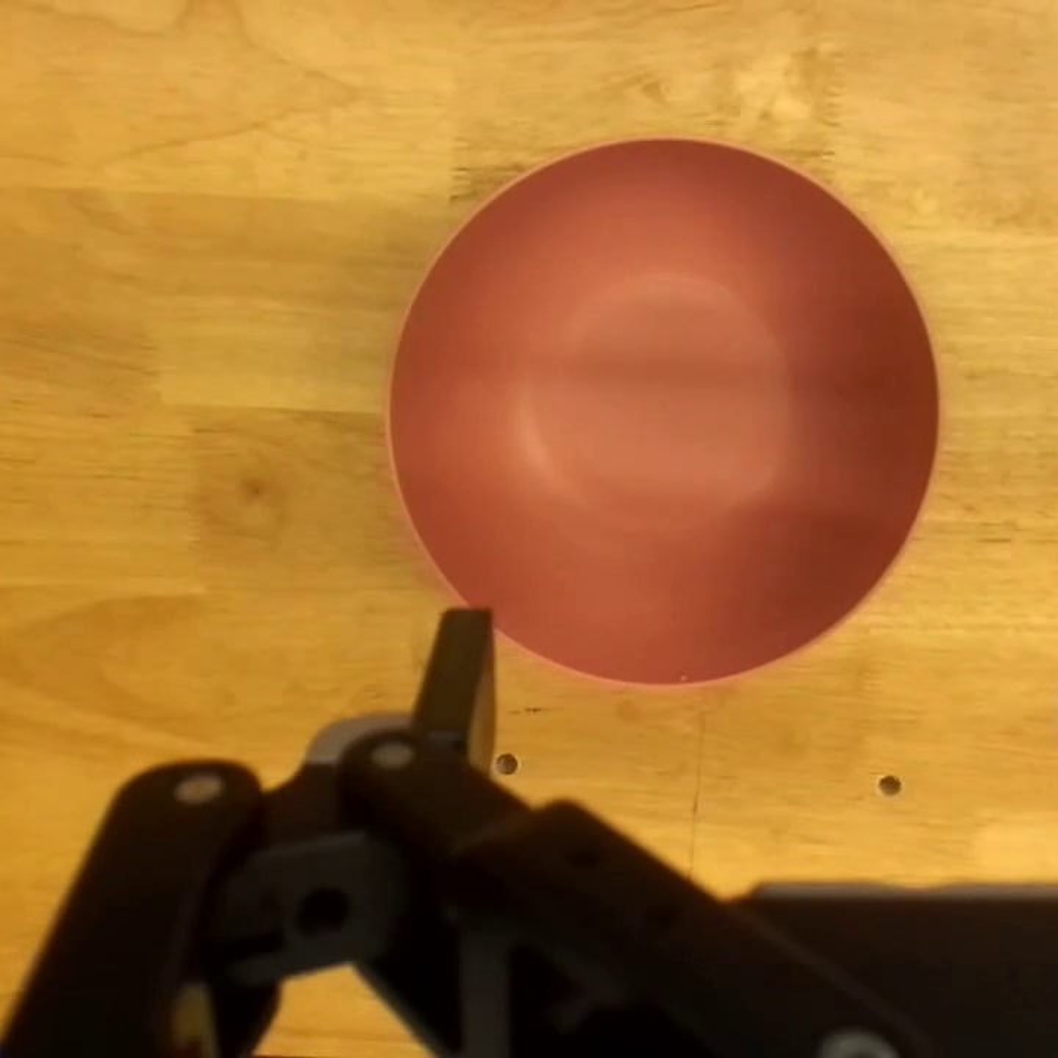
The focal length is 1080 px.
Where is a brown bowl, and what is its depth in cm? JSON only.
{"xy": [664, 412], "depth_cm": 40.3}
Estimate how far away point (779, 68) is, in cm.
37.5
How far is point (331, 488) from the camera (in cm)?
42.0
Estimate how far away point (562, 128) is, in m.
0.38
